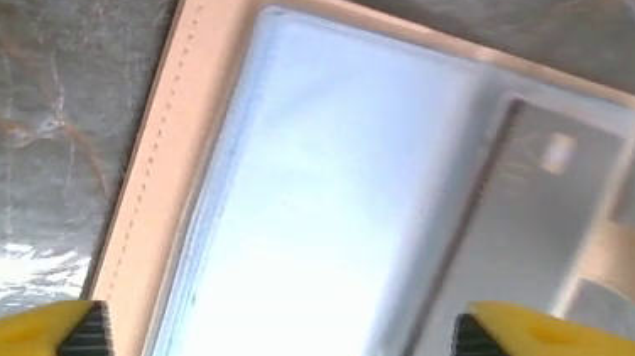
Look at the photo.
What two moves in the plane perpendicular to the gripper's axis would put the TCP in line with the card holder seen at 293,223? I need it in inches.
0.1 in to the right; 0.9 in down
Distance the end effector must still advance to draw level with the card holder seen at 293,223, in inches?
2.1 in
